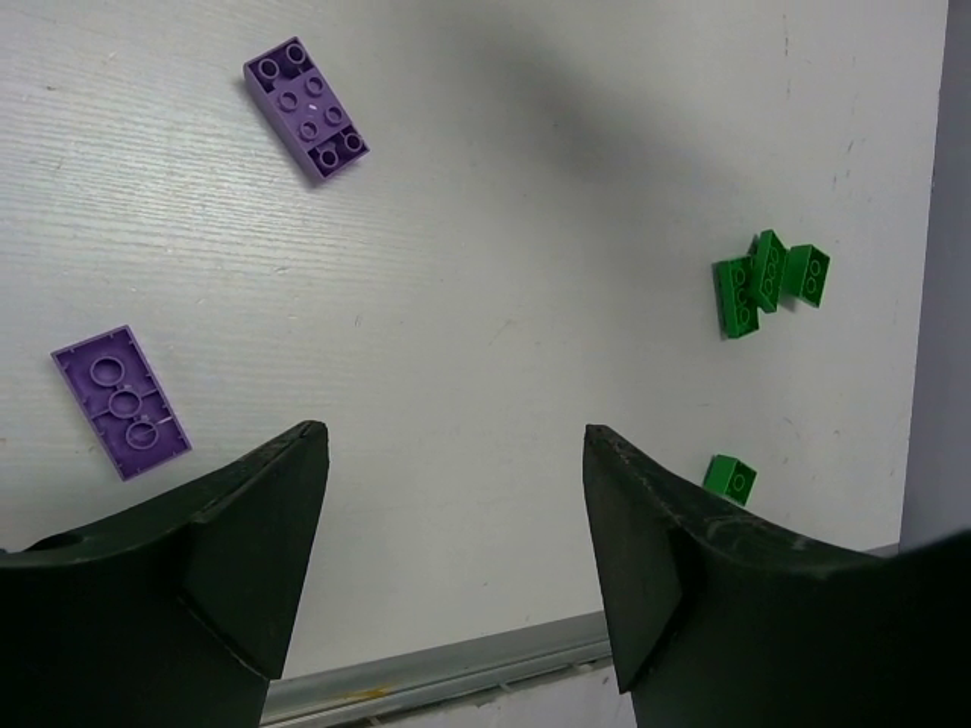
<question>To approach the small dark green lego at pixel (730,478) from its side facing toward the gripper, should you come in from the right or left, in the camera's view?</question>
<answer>left</answer>
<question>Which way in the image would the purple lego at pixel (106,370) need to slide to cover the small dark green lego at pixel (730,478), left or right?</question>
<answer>right</answer>
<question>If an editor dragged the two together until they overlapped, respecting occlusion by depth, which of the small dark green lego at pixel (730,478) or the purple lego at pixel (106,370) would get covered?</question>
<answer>the small dark green lego</answer>
